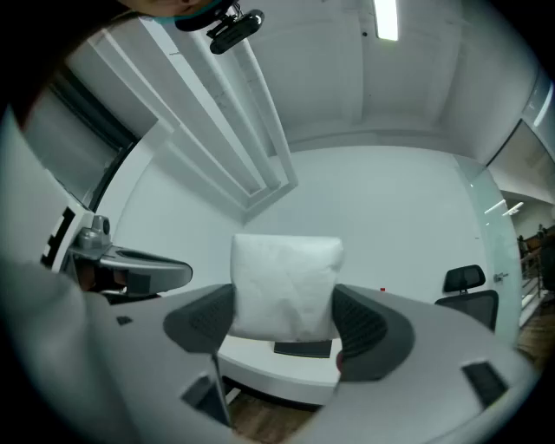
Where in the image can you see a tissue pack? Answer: (286, 288)
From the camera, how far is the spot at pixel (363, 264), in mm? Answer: About 810 mm.
